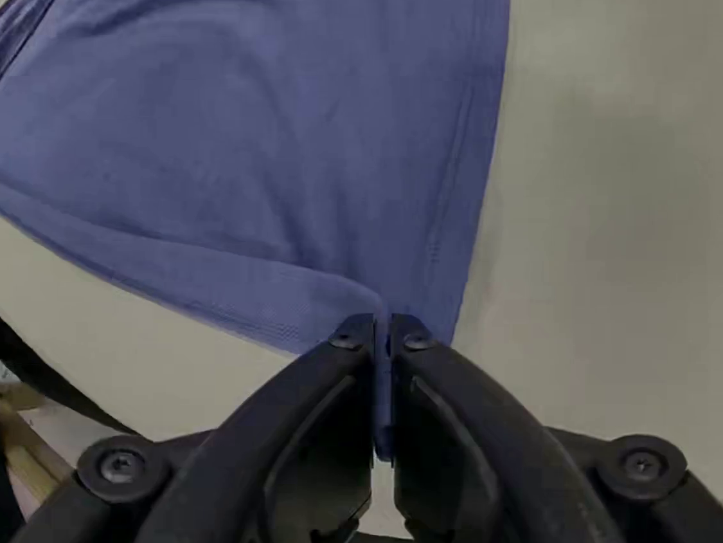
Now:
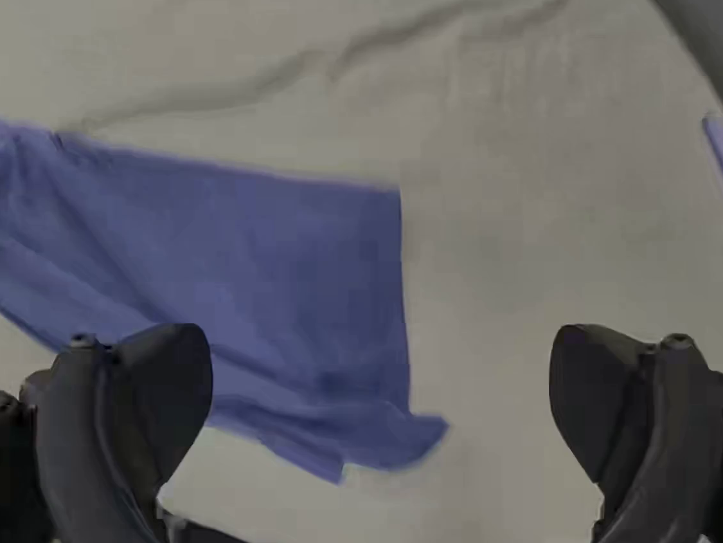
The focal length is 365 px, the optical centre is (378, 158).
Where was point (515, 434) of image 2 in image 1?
[650, 371]
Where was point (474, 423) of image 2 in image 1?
[606, 357]
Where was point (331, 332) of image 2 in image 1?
[426, 231]
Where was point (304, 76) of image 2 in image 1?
out of view
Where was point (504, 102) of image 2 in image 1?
out of view
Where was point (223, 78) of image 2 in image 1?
out of view
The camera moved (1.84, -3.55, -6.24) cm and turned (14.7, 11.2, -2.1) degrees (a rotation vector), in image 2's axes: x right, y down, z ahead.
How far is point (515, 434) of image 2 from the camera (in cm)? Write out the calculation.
Match in image 1: (650, 371)
Lens distortion: too large to triangulate
Estimated depth ≈ 18.4 cm
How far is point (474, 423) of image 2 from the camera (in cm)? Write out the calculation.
Match in image 1: (606, 357)
Lens distortion: too large to triangulate
Estimated depth ≈ 18.9 cm
